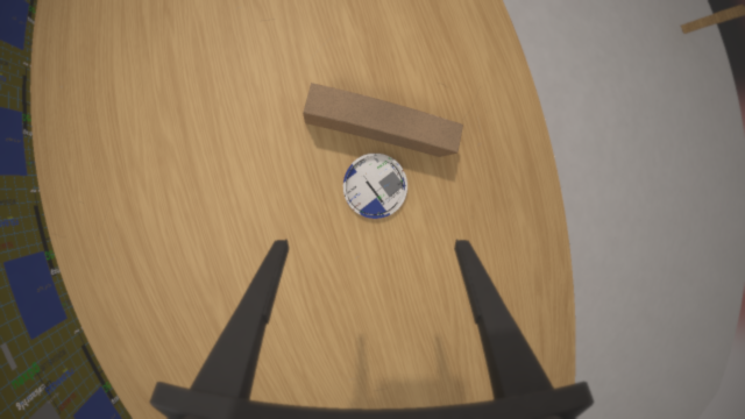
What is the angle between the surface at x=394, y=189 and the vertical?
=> Around 89 degrees.
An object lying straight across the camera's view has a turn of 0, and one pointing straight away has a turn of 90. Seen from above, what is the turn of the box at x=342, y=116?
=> Around 13 degrees.
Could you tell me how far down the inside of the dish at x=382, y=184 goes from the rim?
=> Around 0.7 cm.
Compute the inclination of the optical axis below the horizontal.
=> Around 79 degrees.
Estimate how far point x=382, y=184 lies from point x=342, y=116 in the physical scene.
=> Around 7.3 cm.
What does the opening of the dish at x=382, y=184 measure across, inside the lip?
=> Around 5.1 cm.
